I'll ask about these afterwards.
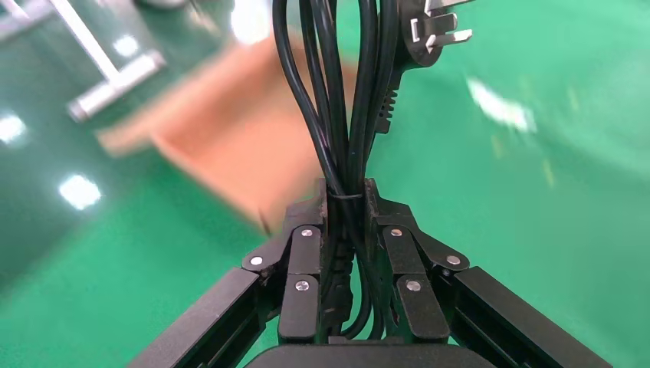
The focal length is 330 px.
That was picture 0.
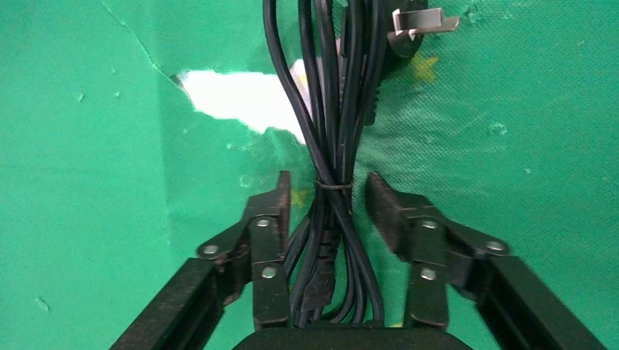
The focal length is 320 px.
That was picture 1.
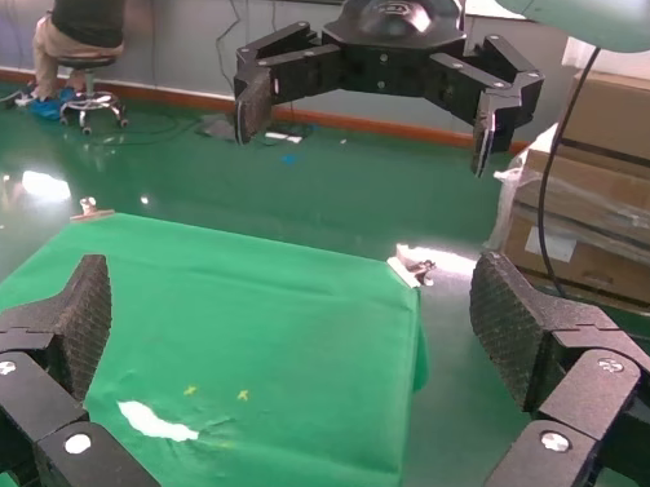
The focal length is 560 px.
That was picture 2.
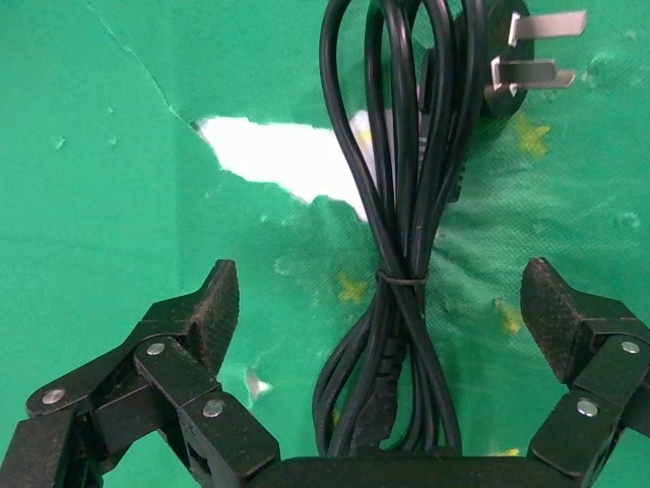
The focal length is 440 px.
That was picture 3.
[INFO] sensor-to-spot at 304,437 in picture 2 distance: 619 millimeters
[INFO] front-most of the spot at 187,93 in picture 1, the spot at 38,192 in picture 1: The spot at 187,93 in picture 1
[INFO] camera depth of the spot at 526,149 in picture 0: 410 millimeters
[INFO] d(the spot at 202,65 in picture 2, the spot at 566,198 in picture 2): 2311 millimeters
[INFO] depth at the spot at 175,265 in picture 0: 373 millimeters
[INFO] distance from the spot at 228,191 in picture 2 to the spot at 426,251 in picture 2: 989 millimeters
